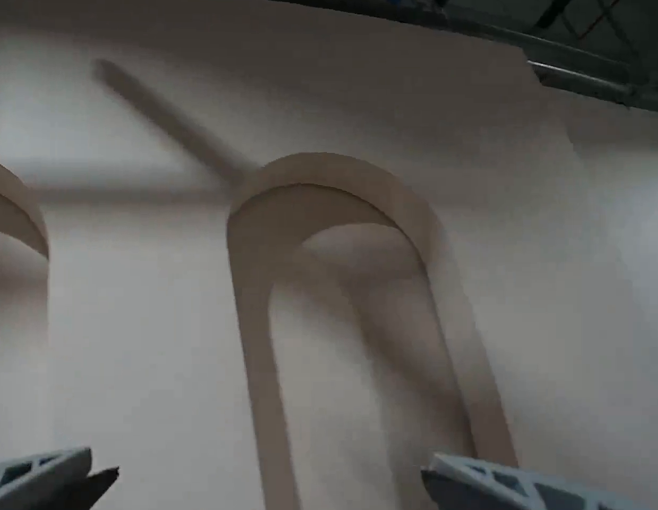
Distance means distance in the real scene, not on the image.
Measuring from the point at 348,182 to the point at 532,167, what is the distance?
828mm

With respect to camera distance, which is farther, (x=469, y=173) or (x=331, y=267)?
(x=469, y=173)

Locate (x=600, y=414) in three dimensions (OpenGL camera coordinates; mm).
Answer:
(926, -524, -1717)

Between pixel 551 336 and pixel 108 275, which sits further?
pixel 551 336

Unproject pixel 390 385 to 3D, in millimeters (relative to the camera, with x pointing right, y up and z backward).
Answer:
(212, -426, -1701)

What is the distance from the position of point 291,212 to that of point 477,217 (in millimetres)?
678

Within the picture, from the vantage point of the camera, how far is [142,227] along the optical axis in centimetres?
143.1

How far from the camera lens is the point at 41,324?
1.363 metres

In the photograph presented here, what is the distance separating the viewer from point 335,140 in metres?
1.891

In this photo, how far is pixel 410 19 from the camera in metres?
2.466

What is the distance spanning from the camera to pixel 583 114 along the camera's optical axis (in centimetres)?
307.3

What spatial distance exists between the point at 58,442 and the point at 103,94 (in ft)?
3.631

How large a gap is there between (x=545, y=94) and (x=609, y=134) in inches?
30.50

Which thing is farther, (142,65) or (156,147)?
(142,65)

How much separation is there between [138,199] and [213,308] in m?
0.403

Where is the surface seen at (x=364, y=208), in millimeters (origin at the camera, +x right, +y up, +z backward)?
(143, 183, -2043)

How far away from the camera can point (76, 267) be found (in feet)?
4.269

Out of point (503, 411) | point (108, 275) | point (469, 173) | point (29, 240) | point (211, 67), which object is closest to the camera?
point (108, 275)

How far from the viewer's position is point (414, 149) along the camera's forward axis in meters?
2.021

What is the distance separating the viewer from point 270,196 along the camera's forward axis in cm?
191.4

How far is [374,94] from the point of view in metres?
2.100

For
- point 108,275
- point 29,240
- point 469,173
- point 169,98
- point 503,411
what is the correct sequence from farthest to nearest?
point 469,173 → point 169,98 → point 503,411 → point 29,240 → point 108,275

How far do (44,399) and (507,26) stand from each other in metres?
2.811
